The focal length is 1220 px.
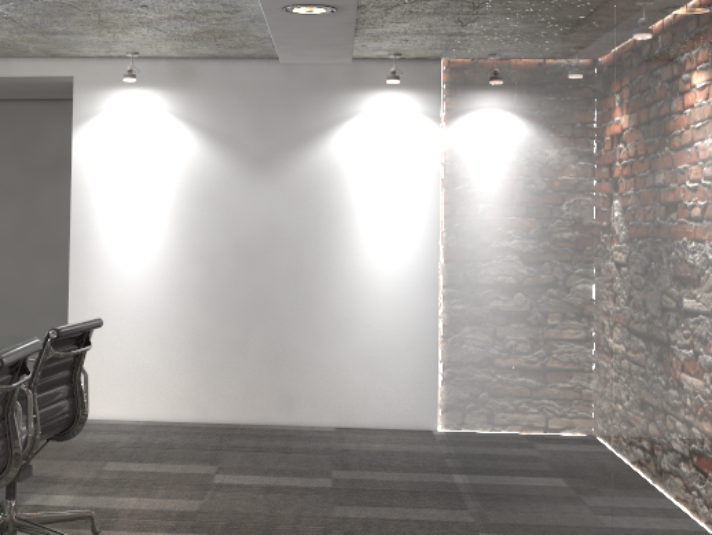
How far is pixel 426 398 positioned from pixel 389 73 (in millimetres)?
1893

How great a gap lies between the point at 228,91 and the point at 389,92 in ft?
3.10

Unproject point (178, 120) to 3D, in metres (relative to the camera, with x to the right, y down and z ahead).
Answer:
(-1.05, -0.87, 7.11)

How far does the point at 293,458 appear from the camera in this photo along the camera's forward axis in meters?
6.22

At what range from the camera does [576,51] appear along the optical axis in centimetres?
313

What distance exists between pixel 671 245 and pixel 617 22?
64 centimetres

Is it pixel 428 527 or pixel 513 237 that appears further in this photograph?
pixel 428 527

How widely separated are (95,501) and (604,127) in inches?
124

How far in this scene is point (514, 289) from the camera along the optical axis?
4189mm

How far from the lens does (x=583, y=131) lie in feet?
9.98

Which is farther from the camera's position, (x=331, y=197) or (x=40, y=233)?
(x=40, y=233)

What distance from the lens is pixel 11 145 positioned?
27.7 ft

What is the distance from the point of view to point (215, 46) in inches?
260

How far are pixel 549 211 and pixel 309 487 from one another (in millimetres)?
2468

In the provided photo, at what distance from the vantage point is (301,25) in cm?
504

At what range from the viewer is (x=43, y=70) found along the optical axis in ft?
23.3

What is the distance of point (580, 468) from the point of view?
309cm

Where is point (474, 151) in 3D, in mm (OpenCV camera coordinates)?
(516, -507, 5390)

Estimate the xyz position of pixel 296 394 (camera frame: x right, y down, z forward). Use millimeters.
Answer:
(-353, 733, 7184)

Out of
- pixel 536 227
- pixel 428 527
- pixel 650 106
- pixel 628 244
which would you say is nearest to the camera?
pixel 650 106

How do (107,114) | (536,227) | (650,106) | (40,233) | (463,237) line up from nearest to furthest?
1. (650,106)
2. (536,227)
3. (463,237)
4. (107,114)
5. (40,233)

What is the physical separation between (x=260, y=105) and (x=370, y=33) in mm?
1166

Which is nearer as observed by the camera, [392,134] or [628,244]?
[628,244]
